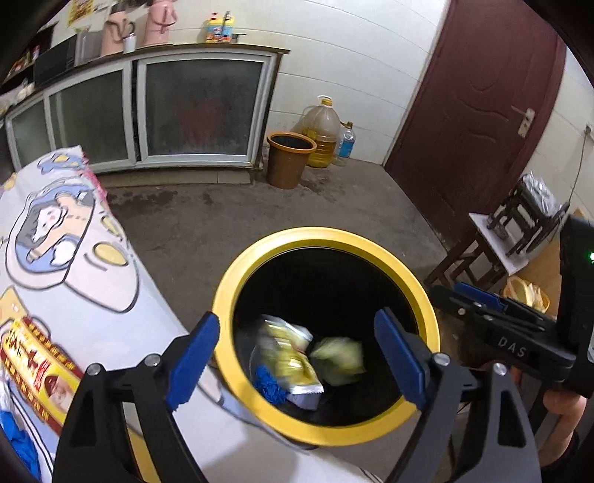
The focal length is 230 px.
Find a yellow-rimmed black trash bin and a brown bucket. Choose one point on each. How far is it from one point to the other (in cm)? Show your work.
Yellow-rimmed black trash bin: at (416, 294), depth ≈ 27.9 cm
Brown bucket: at (290, 160), depth ≈ 110.6 cm
Gap in the image plane ≈ 56.8 cm
Depth gap = 110.6 - 27.9 = 82.7 cm
Straight-line distance = √(gap in the image plane² + depth gap²) = √(56.8² + 82.7²) = 100.3 cm
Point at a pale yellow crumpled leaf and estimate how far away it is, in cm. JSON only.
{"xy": [340, 357], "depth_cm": 32.9}
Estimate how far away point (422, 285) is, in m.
0.999
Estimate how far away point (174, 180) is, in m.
1.064
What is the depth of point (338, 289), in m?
0.371
